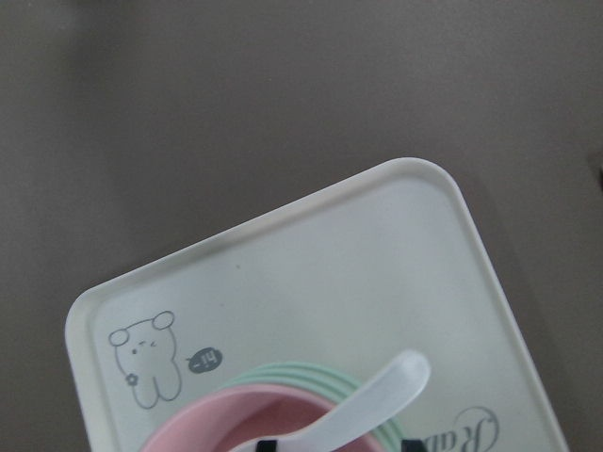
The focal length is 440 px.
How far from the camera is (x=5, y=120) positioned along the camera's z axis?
38.7cm

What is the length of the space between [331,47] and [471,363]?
0.23 metres

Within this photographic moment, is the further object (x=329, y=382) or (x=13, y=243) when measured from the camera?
(x=13, y=243)

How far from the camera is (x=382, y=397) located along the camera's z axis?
227 millimetres

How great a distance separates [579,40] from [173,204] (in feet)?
0.96

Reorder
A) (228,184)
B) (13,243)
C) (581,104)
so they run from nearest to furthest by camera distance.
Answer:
(581,104)
(228,184)
(13,243)

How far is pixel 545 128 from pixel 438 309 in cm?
12.8

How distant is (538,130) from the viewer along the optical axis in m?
0.27

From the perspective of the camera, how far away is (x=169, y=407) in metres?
0.32

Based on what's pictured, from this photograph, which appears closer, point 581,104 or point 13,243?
point 581,104

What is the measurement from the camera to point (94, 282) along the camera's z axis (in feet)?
1.13

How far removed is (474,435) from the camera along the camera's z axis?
26.0 cm

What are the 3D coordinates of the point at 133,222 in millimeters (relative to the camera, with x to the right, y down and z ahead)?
(-132, -1, 340)

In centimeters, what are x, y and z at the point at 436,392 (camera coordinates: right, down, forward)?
(8.2, 10.3, 26.7)

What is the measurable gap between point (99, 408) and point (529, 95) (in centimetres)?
37.3

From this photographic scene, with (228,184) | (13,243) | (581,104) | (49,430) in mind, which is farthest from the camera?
(13,243)

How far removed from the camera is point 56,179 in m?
0.36

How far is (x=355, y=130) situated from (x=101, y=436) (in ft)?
0.96

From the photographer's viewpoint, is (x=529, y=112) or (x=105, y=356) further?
(x=105, y=356)

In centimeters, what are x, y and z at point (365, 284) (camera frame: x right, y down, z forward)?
(4.1, 3.9, 28.5)

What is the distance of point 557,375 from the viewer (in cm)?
25.1

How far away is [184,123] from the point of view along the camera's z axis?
1.098 feet

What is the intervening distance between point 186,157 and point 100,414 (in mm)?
206
